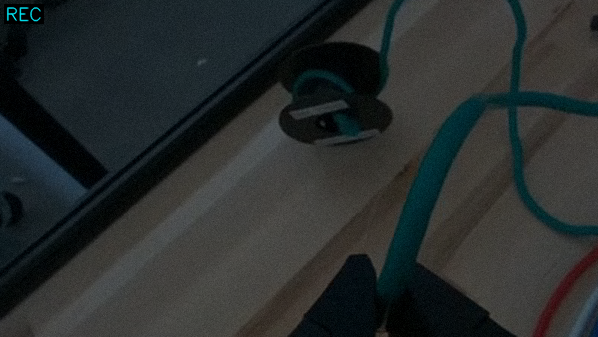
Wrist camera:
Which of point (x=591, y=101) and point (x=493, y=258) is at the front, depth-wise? point (x=493, y=258)
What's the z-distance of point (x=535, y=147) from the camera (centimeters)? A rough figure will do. 27
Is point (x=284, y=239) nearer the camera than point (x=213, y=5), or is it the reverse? point (x=284, y=239)
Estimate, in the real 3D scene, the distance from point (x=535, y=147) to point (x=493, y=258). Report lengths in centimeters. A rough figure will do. 8
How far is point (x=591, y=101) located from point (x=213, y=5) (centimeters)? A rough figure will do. 215
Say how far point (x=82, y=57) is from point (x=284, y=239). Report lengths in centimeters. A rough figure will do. 237
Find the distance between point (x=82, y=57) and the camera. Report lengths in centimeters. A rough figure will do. 237
